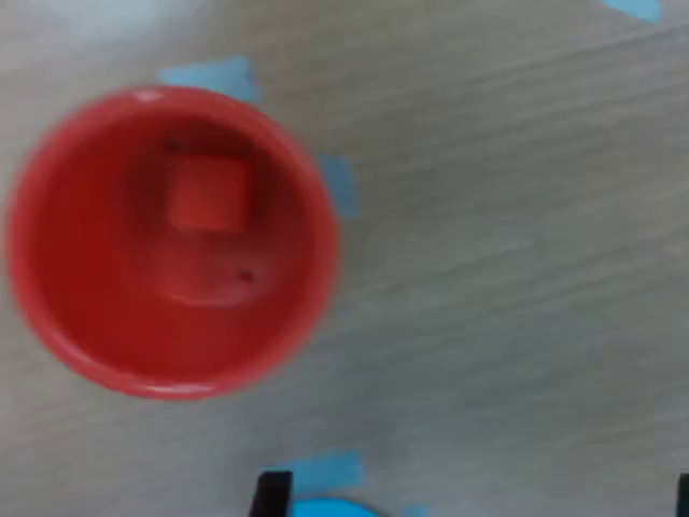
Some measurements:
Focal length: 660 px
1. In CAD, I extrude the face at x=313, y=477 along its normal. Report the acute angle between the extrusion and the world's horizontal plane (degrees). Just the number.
90
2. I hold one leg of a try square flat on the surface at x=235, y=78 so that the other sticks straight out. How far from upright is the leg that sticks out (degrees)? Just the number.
0
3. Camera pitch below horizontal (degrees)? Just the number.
74
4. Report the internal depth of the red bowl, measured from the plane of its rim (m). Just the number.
0.068
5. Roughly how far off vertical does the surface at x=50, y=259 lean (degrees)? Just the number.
8
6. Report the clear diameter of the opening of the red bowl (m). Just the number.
0.084
